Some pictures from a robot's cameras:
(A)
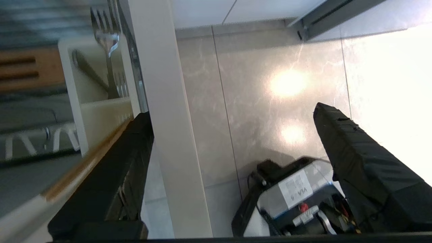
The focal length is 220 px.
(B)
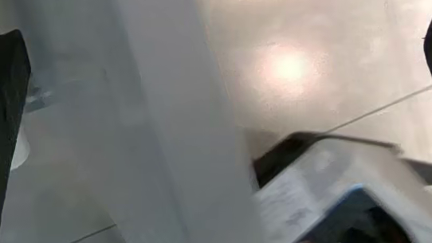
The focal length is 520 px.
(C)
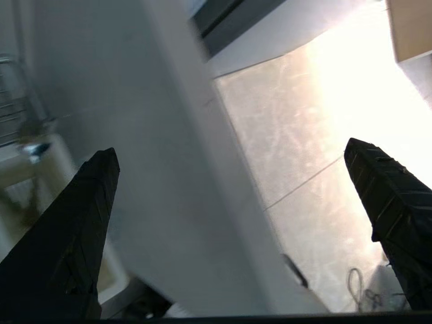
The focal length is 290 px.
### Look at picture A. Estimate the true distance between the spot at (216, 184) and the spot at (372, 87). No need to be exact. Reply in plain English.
Somewhere around 88 centimeters.

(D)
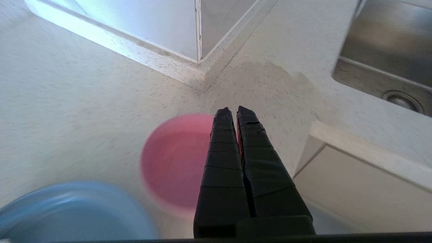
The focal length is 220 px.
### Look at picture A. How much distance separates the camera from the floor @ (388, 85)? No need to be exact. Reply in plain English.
That's 107 centimeters.

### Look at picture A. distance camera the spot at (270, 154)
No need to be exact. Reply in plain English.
Estimated at 95 centimeters.

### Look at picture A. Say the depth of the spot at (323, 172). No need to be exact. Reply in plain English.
Its depth is about 73 centimeters.

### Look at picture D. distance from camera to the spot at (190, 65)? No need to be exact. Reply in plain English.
34 centimeters.

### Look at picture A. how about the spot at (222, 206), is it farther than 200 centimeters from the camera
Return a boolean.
False

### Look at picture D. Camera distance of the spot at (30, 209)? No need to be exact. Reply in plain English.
I'd say 24 centimeters.

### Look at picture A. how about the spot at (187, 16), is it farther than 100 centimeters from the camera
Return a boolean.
False

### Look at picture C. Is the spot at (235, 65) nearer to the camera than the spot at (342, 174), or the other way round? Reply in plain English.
The spot at (235, 65) is closest.

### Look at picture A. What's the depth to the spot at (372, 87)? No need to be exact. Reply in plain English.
The spot at (372, 87) sits about 105 centimeters away.

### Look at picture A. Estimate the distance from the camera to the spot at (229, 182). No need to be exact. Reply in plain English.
Looks like 91 centimeters.

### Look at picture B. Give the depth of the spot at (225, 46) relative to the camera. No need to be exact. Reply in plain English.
About 95 centimeters from the camera.

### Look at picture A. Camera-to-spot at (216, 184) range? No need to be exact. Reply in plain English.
It's 90 centimeters away.

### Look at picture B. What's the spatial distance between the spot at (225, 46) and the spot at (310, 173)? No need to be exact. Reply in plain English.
They're about 31 centimeters apart.

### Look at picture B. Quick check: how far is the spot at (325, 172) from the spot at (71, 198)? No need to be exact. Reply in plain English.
roughly 41 centimeters

